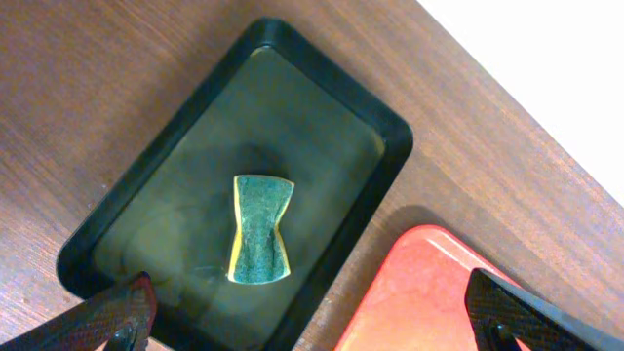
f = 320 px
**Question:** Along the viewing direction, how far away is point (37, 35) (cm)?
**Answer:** Close to 27 centimeters.

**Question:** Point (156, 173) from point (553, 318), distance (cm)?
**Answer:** It comes to 29 centimeters.

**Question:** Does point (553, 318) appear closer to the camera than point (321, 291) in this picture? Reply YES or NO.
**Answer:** YES

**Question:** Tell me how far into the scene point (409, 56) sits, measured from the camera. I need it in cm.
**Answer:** Point (409, 56) sits about 37 centimeters away.

